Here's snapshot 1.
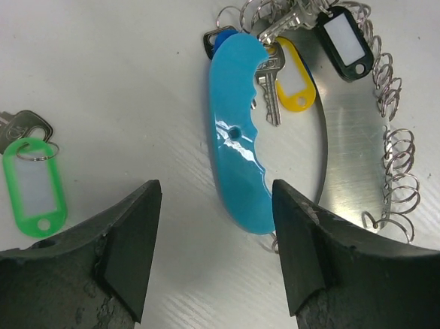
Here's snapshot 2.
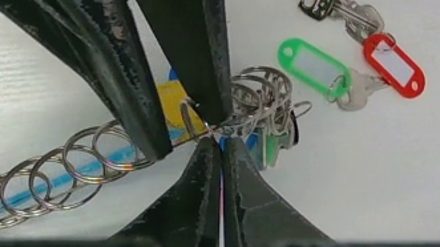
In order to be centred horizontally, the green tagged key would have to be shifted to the left.
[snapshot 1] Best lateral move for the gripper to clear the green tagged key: right.
